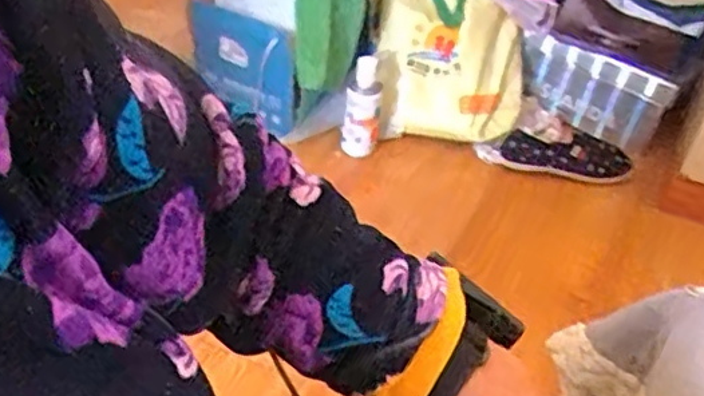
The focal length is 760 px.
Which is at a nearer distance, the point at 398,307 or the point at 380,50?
the point at 398,307

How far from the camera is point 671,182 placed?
133.2 centimetres

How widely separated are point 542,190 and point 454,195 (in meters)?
0.164

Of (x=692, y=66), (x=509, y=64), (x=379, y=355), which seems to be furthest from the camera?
(x=509, y=64)

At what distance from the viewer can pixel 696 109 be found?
56.68 inches

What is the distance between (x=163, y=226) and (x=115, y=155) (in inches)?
2.09

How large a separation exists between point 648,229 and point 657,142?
9.08 inches

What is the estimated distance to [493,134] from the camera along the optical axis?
4.709ft

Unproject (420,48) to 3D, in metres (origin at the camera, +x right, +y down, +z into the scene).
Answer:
(0.130, -0.281, 1.436)

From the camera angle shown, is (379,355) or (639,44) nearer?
(379,355)

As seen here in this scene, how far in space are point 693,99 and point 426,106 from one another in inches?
19.59

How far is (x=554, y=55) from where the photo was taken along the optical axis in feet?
4.959

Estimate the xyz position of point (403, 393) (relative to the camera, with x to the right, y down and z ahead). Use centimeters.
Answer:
(2.5, 9.5, 37.0)

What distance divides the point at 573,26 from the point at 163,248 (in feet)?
4.492

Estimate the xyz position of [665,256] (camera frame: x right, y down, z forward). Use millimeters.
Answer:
(571, 106, 1391)

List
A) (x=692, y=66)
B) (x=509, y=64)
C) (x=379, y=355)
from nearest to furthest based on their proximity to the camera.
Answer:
(x=379, y=355)
(x=692, y=66)
(x=509, y=64)

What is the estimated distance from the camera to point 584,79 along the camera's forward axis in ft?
4.943

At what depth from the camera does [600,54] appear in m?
1.492

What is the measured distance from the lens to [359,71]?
1.345 m

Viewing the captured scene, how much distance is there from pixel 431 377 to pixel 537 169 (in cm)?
105.3

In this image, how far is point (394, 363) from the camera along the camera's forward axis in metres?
0.366

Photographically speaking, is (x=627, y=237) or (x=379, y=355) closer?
(x=379, y=355)

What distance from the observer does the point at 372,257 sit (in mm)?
396
